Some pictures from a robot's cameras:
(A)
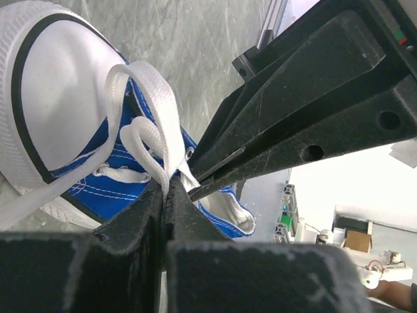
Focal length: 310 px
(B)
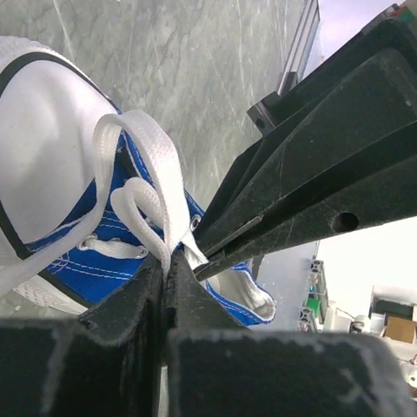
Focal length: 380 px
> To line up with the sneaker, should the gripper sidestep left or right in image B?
left
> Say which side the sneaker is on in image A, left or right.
left
